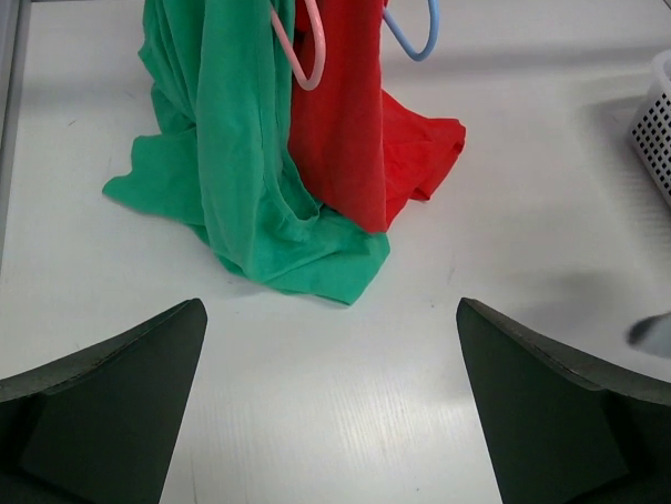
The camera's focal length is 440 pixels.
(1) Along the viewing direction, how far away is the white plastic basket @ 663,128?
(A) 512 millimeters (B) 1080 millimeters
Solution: A
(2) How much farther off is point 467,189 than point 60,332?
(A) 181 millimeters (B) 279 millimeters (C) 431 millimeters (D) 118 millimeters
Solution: D
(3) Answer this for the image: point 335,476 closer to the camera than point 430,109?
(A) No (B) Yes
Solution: B
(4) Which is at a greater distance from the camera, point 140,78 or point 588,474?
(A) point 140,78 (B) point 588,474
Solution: A
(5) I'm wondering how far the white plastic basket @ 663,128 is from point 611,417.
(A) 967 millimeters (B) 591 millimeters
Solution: B
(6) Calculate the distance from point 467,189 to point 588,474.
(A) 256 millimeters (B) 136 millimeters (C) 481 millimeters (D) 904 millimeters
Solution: C
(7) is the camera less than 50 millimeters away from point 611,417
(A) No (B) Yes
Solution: A
